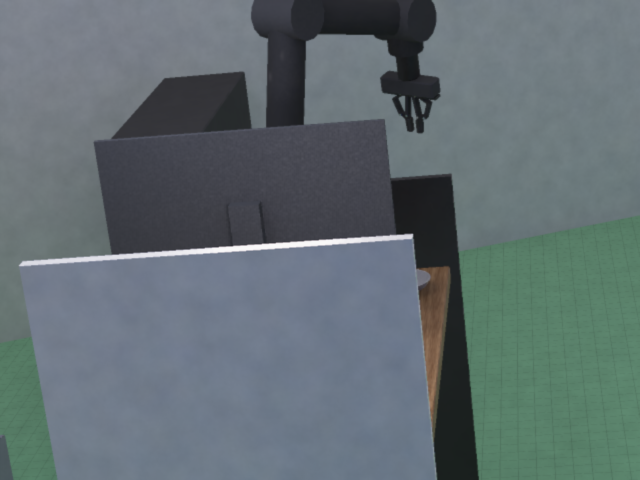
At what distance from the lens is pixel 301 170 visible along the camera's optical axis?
9.179 feet

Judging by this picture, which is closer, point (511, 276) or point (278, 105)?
point (278, 105)

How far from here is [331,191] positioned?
280.3cm

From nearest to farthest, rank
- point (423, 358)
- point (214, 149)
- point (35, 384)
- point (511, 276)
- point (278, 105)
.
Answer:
point (423, 358)
point (214, 149)
point (278, 105)
point (35, 384)
point (511, 276)

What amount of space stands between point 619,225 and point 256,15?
10.286 ft

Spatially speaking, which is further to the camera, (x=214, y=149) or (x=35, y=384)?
(x=35, y=384)

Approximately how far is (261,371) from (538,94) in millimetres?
3512

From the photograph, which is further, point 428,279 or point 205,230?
point 428,279

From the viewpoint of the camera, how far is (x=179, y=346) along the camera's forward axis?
2379mm

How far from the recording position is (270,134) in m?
2.784

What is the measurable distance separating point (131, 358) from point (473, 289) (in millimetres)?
3117

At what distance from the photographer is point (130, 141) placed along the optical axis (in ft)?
9.261

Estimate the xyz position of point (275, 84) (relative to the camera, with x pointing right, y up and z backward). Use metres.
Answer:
(-0.083, 0.289, -2.997)

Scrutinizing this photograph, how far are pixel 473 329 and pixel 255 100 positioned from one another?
42.94 inches

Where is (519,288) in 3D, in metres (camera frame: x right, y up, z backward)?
(0.665, -0.162, -5.369)

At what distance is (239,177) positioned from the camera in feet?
9.243

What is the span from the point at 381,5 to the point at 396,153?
2499 mm

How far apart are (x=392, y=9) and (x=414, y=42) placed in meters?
0.096

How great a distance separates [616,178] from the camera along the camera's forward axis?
5.882 meters

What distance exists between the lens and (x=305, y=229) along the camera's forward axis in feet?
9.292

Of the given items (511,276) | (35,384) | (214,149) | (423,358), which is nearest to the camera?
(423,358)

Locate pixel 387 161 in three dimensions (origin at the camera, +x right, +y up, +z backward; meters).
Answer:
(0.116, 0.135, -2.772)

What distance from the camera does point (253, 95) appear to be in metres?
5.427
